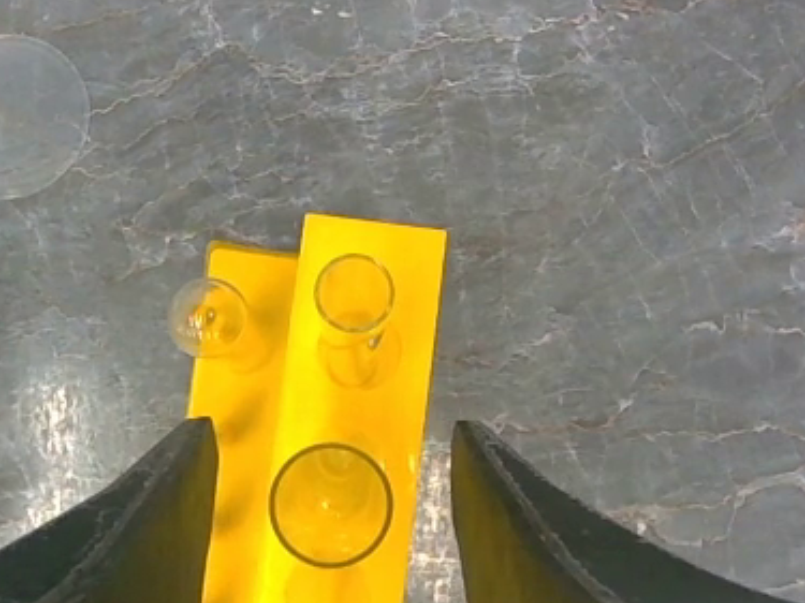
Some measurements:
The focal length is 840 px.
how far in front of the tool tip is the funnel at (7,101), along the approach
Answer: 190 millimeters more.
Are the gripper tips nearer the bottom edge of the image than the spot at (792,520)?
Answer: No.
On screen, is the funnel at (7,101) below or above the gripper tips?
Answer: The funnel at (7,101) appears above the gripper tips in the image.
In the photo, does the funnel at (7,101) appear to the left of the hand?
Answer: Yes
